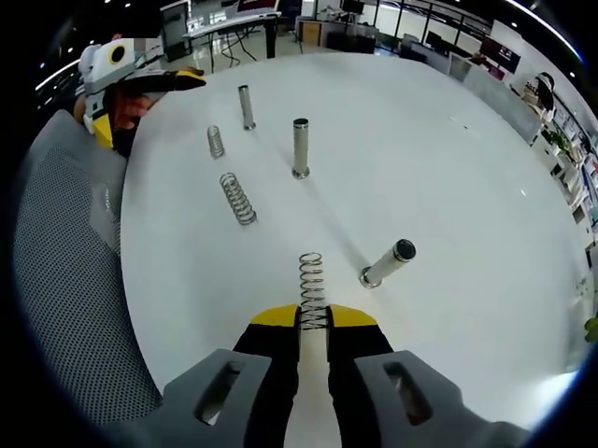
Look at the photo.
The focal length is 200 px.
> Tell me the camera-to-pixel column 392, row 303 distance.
Around 12.6 cm
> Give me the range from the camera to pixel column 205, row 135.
Around 22.2 cm
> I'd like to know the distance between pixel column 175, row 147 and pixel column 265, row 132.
Around 13.0 cm
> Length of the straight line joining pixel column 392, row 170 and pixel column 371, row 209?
Around 6.4 cm
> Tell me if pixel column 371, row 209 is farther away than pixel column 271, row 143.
No
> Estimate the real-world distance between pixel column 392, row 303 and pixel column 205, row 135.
Around 28.1 cm
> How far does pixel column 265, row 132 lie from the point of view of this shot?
Around 22.1 cm
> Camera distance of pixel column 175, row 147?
Around 21.4 cm
